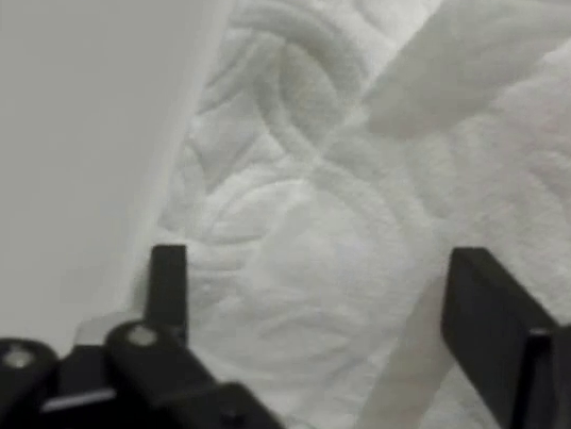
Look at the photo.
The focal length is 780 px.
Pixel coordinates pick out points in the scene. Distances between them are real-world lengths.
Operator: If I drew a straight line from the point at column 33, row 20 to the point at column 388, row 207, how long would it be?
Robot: Just about 86 mm.
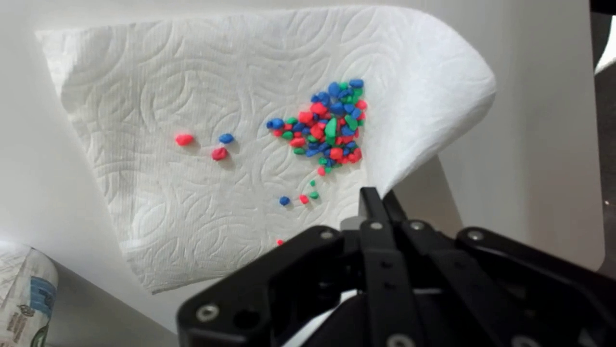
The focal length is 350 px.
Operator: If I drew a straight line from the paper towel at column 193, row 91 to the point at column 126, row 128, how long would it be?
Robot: Just about 42 mm.
